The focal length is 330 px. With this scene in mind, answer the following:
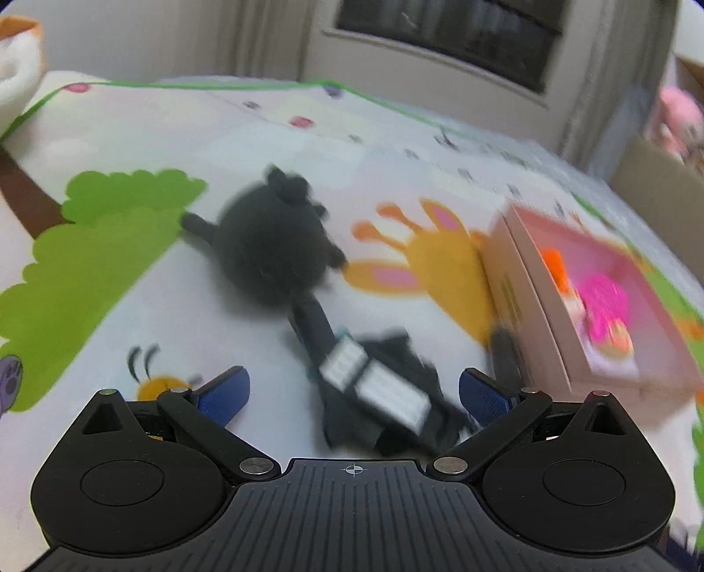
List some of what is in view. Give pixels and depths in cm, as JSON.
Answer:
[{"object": "box", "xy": [550, 317], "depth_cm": 18.4}, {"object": "round black plush", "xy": [275, 247], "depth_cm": 17.5}]

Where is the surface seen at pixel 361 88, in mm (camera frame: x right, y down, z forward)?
(41, -1182, 1673)

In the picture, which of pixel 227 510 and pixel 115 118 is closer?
pixel 227 510

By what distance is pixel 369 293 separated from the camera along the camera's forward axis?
0.786ft

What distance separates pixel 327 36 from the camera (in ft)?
4.792

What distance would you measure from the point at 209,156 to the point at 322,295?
0.256 m

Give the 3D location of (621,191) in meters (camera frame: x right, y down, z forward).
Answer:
(1.206, -0.446, 1.069)

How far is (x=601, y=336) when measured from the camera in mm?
240

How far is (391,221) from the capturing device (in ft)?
1.046

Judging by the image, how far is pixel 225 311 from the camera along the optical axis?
0.653 feet

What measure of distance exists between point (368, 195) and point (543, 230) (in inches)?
7.60

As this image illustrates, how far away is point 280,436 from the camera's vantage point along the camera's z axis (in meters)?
0.150

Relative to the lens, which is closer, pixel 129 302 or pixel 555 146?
pixel 129 302

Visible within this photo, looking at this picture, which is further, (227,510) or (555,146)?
(555,146)

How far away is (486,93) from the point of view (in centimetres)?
164.6

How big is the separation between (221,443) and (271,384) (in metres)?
0.106

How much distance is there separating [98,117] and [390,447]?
1.479 ft

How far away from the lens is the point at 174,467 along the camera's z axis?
0.054 meters
